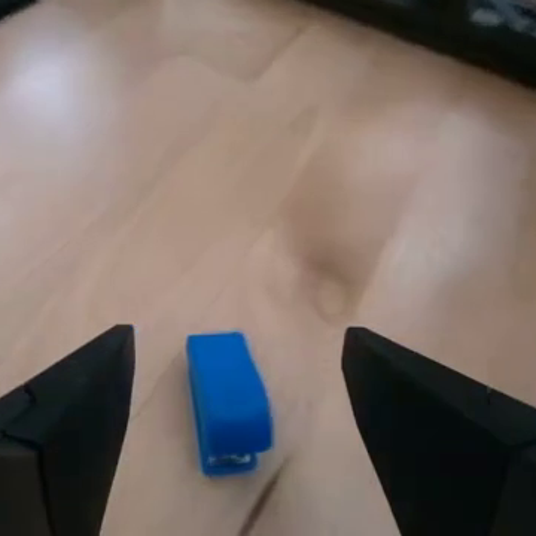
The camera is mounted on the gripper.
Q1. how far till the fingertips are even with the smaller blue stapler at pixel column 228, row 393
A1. About 1.2 centimetres, forward only.

